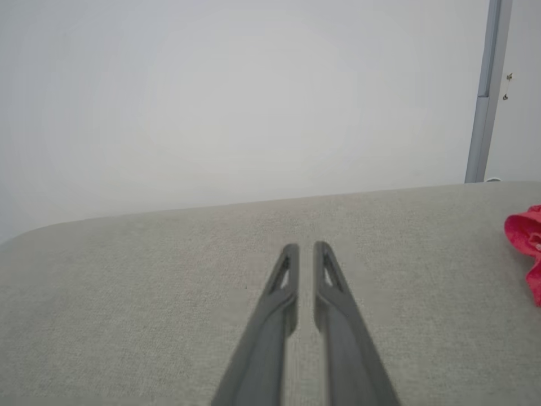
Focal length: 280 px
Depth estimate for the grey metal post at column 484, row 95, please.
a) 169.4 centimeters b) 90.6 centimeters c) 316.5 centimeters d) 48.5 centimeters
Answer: d
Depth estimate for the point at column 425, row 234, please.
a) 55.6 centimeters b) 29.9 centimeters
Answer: b
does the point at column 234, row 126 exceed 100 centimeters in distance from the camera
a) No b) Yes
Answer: a
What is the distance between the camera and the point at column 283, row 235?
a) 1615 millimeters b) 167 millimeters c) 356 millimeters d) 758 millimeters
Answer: c
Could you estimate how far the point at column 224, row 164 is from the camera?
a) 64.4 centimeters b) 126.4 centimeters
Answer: a
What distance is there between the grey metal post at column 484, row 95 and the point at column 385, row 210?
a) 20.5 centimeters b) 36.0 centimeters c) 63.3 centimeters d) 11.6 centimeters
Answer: b
